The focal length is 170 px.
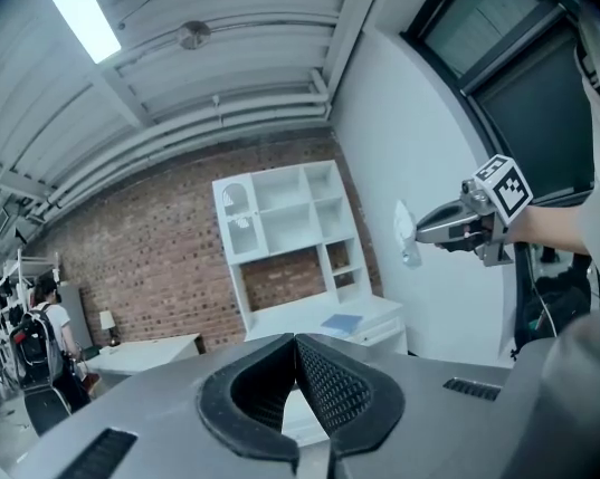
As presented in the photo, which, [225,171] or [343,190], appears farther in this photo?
[225,171]

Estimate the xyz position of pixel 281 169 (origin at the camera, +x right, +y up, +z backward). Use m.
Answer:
(-0.143, 0.548, -1.263)

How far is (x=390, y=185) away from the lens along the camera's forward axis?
124.6 cm

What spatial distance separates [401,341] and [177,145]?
2.469 meters

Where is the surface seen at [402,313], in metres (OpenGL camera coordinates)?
(0.640, -0.444, -0.904)

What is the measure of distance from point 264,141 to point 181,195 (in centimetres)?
99.1

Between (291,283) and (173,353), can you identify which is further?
(291,283)

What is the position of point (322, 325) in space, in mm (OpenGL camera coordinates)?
(139, -515, -938)

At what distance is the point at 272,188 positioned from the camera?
148.4 cm

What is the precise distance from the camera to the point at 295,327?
39.33 inches

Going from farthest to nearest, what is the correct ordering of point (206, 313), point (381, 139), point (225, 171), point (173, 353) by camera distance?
point (225, 171), point (206, 313), point (381, 139), point (173, 353)

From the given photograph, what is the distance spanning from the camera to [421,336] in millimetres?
1131

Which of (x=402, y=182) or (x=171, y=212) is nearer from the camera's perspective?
(x=402, y=182)

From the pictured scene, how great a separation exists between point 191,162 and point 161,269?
43.41 inches

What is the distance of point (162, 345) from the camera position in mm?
1016

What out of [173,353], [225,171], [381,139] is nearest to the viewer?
[173,353]

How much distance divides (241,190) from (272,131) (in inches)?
36.06

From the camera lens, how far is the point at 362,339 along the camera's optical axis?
829 mm

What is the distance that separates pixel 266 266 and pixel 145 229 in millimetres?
1269

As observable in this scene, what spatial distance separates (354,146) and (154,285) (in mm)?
2337

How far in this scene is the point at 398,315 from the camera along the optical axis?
895 millimetres

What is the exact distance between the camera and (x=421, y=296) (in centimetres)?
112.3

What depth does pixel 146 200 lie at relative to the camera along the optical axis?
52.32 inches
